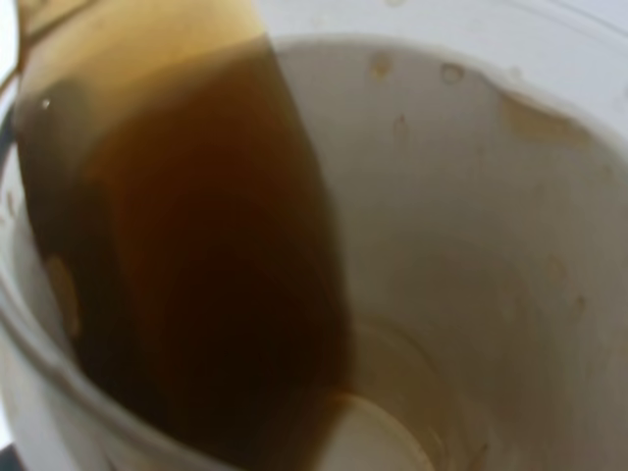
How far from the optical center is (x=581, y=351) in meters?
0.185

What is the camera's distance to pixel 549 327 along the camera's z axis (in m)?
0.190
